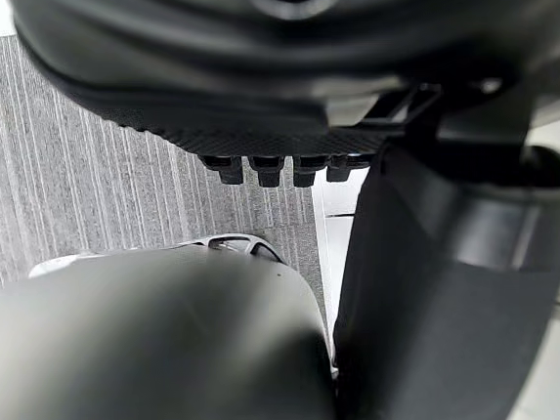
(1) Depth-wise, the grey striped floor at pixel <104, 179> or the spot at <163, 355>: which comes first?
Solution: It's the spot at <163, 355>.
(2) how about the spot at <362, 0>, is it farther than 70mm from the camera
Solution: Nope.
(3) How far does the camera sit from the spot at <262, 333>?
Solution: I'd say 64mm.
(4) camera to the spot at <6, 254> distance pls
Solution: Looks like 567mm.
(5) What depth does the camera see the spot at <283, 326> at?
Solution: It's roughly 69mm from the lens.
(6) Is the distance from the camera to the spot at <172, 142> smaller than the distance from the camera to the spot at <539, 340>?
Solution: Nope.
